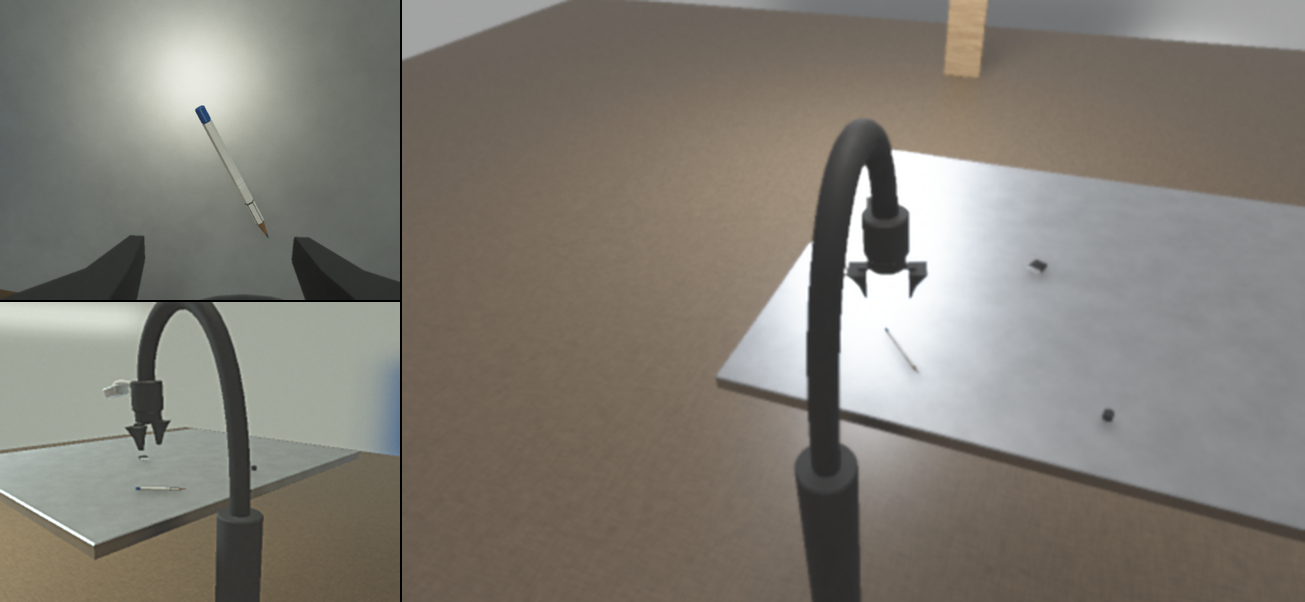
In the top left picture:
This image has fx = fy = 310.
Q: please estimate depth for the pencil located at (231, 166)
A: ~9.3 inches
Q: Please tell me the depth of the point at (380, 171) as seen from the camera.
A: ~9.9 inches
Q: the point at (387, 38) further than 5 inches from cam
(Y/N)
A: Y
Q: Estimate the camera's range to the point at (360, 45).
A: ~8.7 inches
